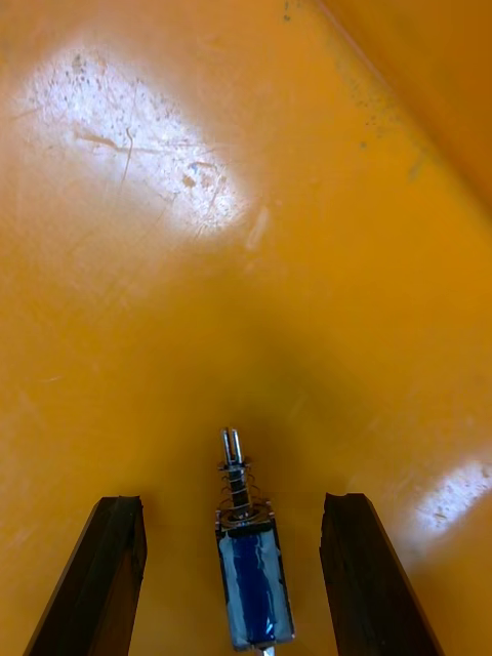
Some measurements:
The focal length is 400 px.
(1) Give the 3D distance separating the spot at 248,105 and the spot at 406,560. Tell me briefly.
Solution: Around 13.7 cm.
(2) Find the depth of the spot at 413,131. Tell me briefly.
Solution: 11.0 cm or so.
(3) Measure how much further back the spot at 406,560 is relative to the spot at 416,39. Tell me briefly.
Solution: Roughly 2.5 cm.
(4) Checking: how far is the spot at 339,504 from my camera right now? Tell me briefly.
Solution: Its depth is about 9.6 cm.
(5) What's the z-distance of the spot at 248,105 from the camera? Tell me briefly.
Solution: I'd say 10.6 cm.
